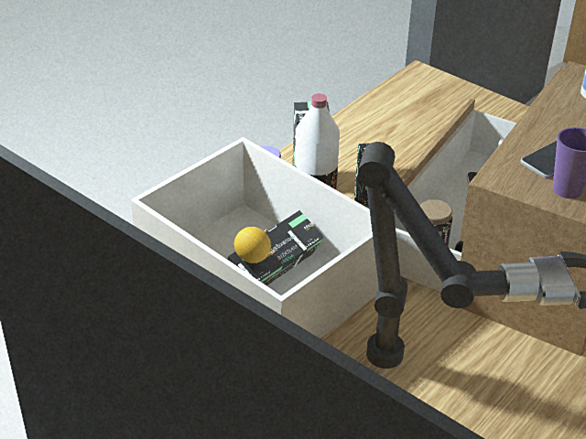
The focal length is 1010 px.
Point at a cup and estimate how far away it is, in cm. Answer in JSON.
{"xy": [570, 163], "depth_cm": 171.2}
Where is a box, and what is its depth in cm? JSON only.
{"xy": [284, 249], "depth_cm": 197.9}
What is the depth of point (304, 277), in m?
2.02
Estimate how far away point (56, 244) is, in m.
1.58
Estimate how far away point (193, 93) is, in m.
3.79
